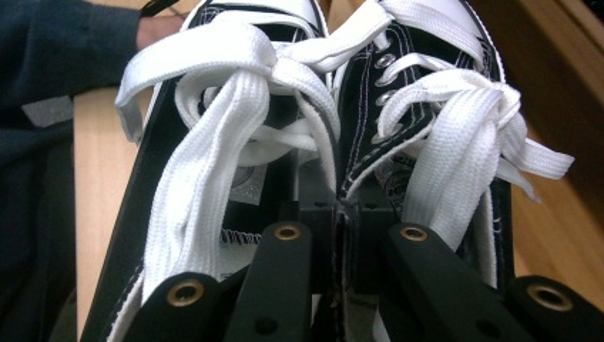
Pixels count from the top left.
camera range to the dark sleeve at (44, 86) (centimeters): 37
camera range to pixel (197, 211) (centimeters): 8
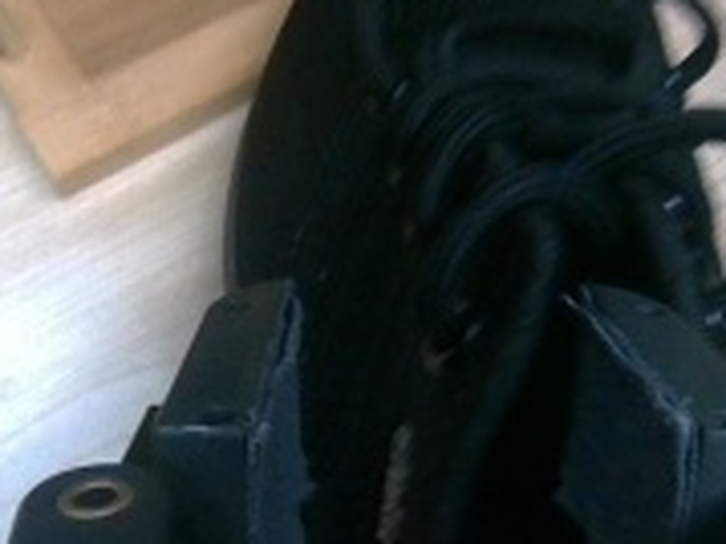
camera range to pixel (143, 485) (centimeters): 7
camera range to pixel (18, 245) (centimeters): 22
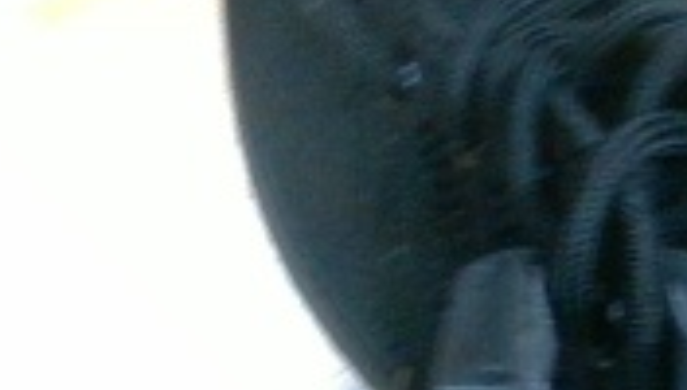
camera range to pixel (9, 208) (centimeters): 22
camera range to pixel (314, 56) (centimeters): 18
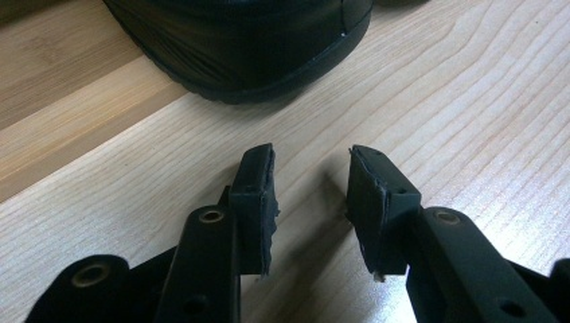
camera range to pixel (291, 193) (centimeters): 11
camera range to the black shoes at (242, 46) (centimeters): 8
